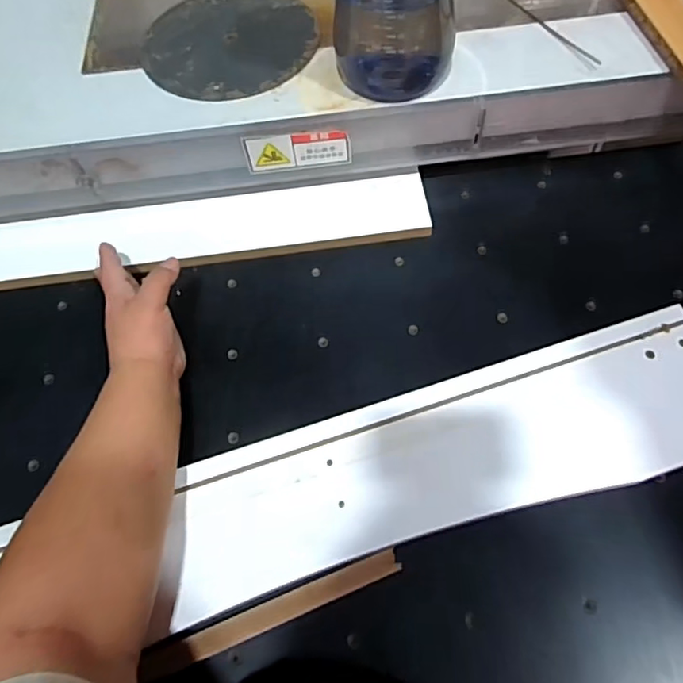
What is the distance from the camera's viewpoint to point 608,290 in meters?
0.518

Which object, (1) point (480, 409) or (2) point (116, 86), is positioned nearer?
(1) point (480, 409)

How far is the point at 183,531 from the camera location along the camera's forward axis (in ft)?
1.455

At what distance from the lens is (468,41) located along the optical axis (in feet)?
1.691

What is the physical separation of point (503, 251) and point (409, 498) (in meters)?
0.253

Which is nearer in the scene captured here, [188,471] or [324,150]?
[188,471]

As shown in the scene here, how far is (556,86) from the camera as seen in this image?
483mm

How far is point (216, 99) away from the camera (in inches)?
19.94

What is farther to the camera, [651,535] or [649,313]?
[649,313]

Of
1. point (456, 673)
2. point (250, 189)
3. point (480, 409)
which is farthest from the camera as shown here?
point (250, 189)

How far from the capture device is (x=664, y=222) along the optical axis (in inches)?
21.35

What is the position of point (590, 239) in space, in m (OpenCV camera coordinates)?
(0.248, -0.104, 0.541)

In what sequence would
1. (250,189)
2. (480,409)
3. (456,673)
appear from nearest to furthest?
1. (456,673)
2. (480,409)
3. (250,189)

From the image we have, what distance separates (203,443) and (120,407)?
0.084 m

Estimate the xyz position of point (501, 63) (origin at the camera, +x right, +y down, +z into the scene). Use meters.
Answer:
(0.153, -0.266, 0.498)

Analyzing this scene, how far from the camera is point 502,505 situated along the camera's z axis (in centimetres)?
43.7

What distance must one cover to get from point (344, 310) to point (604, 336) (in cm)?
23.1

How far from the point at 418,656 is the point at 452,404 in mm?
173

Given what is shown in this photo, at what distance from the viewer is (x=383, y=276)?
54.1 cm

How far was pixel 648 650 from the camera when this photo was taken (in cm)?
41.1

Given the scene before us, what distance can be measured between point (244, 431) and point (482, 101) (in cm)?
36.3

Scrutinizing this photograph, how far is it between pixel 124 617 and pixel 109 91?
448 millimetres

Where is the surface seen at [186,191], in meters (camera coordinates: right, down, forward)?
(-0.159, -0.158, 0.565)
